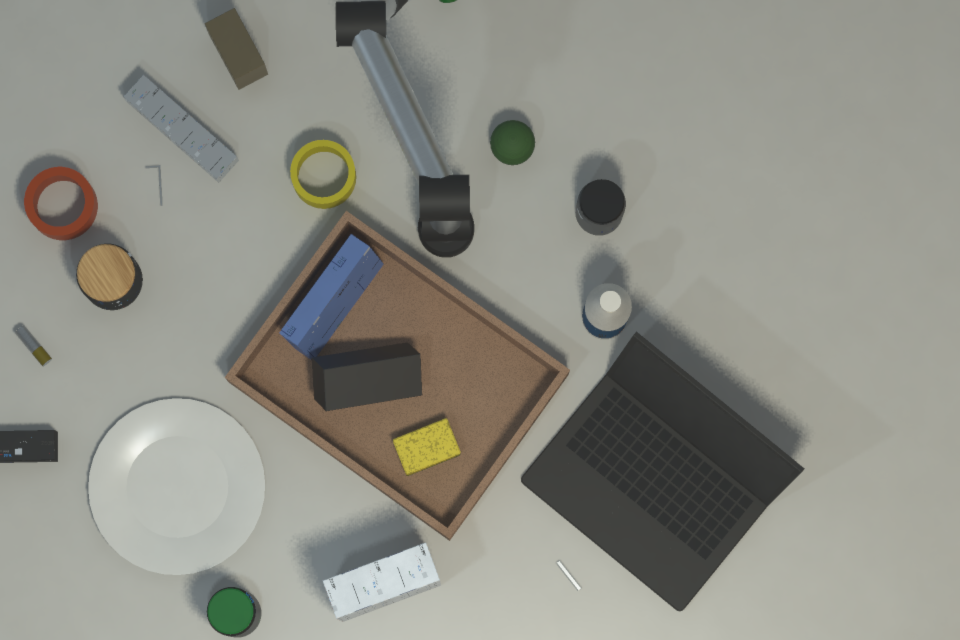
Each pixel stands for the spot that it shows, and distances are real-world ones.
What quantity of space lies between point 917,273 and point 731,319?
284 mm

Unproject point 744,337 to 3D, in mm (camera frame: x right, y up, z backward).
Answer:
(390, -26, -4506)

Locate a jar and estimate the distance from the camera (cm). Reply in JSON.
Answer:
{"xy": [600, 207], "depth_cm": 442.1}

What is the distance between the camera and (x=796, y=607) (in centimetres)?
446.0

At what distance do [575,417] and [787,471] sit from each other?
0.343 m

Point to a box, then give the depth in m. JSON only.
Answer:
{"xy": [367, 376], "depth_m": 4.402}

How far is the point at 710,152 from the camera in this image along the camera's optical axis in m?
4.539

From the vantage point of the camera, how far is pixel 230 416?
447.5 cm

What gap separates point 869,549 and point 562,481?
460 millimetres

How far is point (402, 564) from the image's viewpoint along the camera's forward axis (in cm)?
423.5

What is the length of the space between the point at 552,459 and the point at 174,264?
628mm

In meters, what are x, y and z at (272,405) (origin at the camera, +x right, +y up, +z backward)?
(-0.300, -0.123, -4.416)

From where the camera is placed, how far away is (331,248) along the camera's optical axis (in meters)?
4.481

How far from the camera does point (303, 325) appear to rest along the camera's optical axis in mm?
4407

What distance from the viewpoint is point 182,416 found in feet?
14.691

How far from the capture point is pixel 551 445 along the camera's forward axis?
14.680 ft

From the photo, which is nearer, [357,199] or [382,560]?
[382,560]
